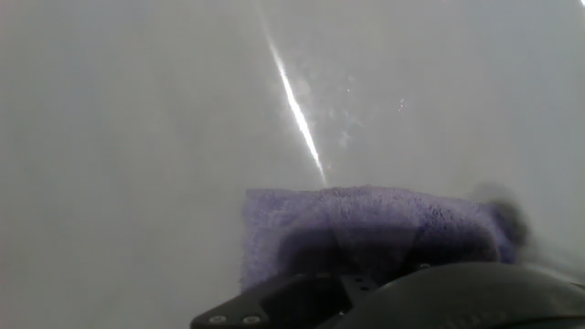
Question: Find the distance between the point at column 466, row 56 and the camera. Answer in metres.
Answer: 0.243 m.

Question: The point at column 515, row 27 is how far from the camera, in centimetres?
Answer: 24.3 cm.

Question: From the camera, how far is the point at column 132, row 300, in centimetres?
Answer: 24.0 cm.

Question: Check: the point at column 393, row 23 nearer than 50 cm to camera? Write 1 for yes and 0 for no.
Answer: 1

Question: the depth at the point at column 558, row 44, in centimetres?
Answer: 24.2 cm.

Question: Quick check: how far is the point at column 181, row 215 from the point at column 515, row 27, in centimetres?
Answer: 22.4 cm.

